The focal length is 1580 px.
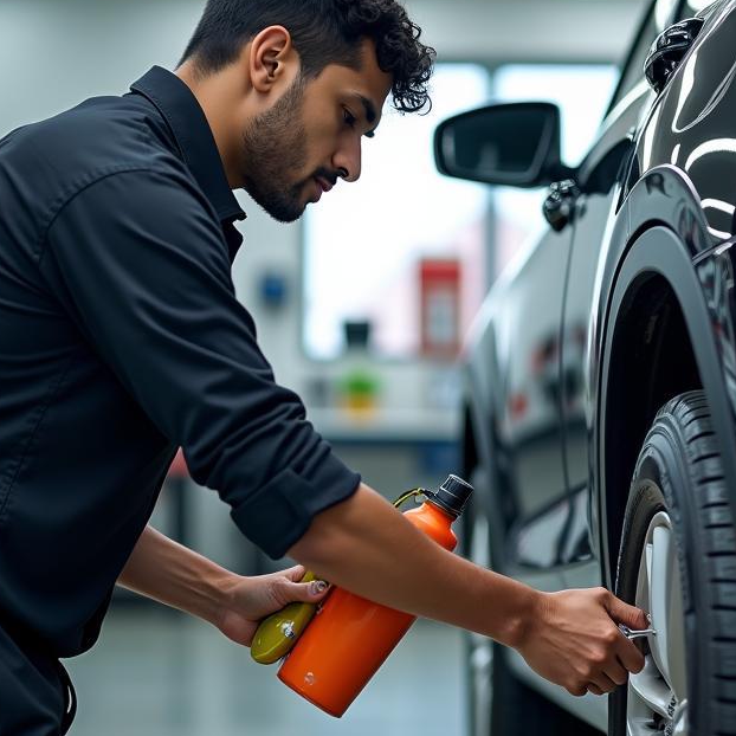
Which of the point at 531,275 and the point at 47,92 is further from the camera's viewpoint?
the point at 47,92

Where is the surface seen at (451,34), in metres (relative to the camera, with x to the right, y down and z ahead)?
(0.56, -2.23, 10.67)

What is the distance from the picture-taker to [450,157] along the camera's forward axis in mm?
2838

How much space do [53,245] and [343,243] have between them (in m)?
9.05

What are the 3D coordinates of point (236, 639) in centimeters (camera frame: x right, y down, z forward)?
(-17, 35, 204)

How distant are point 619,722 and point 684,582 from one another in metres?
0.43

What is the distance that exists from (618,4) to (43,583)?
9.67 meters

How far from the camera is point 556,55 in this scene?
10676 millimetres

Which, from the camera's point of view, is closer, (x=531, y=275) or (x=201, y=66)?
(x=201, y=66)

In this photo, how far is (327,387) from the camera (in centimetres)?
1051

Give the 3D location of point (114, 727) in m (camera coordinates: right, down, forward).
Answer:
(-0.78, 1.11, 4.87)

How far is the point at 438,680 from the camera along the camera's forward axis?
630cm

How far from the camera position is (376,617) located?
5.70 ft

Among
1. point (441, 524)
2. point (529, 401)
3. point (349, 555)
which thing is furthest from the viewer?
point (529, 401)

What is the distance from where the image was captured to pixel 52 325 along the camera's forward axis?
1.59 metres

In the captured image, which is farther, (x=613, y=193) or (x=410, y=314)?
(x=410, y=314)

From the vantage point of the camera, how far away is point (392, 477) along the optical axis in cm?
1049

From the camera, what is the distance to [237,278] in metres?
10.4

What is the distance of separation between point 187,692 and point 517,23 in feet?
20.6

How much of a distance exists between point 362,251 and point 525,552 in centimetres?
790

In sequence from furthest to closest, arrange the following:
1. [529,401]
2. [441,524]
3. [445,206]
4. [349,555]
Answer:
[445,206] > [529,401] > [441,524] > [349,555]

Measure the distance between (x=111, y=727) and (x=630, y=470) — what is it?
11.1 ft

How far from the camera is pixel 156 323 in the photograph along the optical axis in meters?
1.50
